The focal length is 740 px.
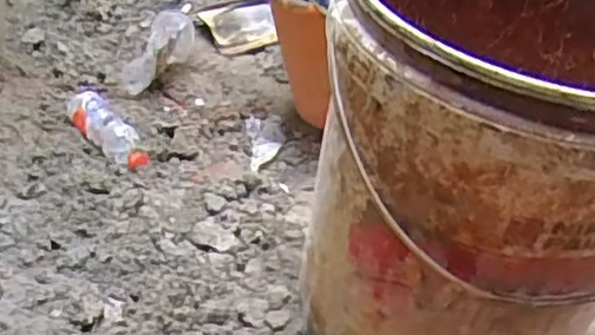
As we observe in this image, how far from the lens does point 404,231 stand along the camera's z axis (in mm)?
558

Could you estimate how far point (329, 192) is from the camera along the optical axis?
2.054 ft

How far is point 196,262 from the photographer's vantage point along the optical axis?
78.3 cm

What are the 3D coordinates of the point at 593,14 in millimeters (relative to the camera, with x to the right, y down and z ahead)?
(268, -140, 683)

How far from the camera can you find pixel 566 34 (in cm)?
70.1

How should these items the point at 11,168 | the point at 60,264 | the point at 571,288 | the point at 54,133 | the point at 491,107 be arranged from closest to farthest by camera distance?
the point at 491,107 → the point at 571,288 → the point at 60,264 → the point at 11,168 → the point at 54,133

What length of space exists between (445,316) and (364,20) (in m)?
0.243

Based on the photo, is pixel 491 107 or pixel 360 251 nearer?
pixel 491 107

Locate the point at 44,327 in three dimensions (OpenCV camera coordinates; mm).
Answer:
(-225, 142, 647)

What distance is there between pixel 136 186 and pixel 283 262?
0.204 meters

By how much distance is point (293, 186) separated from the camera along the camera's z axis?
94.0cm

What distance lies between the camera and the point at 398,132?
52.0 cm

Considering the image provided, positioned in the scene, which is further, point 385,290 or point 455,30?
point 455,30

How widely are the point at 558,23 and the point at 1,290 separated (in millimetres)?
580

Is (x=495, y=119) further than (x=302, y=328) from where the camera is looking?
No

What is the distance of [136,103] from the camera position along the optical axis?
3.638 feet

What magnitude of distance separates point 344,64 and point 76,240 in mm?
365

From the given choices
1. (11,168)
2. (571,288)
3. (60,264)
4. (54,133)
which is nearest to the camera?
(571,288)

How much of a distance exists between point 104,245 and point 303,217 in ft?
0.787

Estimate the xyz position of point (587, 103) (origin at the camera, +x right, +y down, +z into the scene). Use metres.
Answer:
(0.171, -0.039, 0.447)

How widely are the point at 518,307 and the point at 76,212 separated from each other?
1.520ft

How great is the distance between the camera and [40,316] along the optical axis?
0.657 meters

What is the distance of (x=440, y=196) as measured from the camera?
52.6 centimetres
